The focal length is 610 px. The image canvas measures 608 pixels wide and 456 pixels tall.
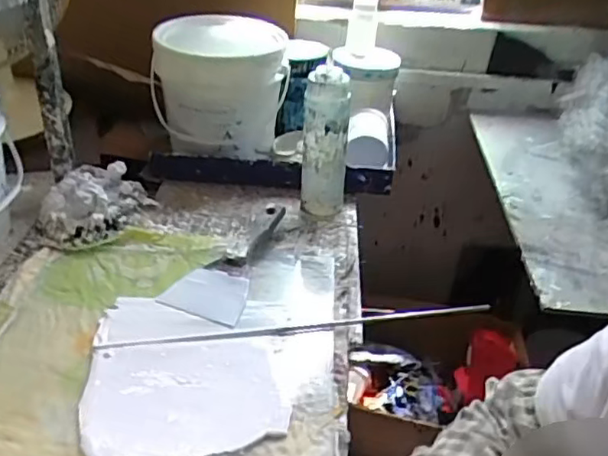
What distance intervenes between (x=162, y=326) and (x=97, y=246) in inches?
6.91

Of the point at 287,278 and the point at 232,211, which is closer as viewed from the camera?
the point at 287,278

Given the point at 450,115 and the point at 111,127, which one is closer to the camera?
the point at 111,127

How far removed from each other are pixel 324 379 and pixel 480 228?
2.770 ft

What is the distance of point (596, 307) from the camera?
2.260 feet

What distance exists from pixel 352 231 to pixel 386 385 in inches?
21.94

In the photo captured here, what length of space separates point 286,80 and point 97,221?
1.254ft

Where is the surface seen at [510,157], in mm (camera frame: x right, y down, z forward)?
(332, -113, 978)

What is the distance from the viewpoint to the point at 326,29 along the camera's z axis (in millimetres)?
1185

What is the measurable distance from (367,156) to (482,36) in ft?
1.44

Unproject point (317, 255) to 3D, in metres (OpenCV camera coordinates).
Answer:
(0.016, 0.035, 0.762)

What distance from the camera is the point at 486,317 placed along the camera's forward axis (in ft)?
4.44

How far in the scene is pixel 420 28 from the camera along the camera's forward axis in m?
1.12

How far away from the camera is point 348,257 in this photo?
2.537ft

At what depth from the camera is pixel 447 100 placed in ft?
3.88

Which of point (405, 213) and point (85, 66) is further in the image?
point (405, 213)

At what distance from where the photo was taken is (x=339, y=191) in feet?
2.83

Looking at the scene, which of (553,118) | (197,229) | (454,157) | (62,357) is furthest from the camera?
(454,157)

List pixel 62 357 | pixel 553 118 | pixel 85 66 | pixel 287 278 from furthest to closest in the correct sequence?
pixel 553 118 → pixel 85 66 → pixel 287 278 → pixel 62 357

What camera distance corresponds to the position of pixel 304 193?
2.797 ft

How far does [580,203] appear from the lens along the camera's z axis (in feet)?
2.89

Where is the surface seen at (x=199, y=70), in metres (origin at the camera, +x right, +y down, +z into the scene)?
(-0.145, -0.219, 0.846)

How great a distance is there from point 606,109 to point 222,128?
1.842 ft
